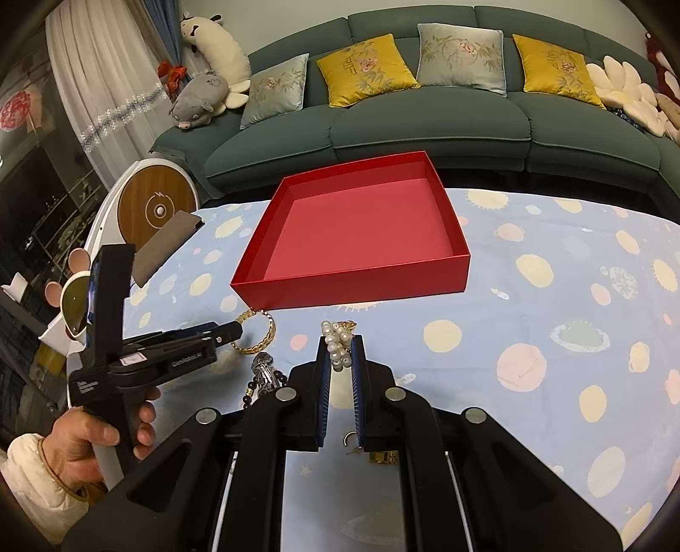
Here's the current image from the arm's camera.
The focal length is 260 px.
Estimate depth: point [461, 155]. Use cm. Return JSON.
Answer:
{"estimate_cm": 73}
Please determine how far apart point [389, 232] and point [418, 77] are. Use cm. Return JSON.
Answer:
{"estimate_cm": 107}
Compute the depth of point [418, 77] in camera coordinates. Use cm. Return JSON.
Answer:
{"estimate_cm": 90}
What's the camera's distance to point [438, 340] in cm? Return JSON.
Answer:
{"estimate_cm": 21}
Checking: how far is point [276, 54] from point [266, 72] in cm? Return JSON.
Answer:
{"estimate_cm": 23}
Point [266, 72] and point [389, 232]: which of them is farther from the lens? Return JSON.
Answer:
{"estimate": "point [266, 72]"}
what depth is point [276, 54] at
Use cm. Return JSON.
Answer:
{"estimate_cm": 115}
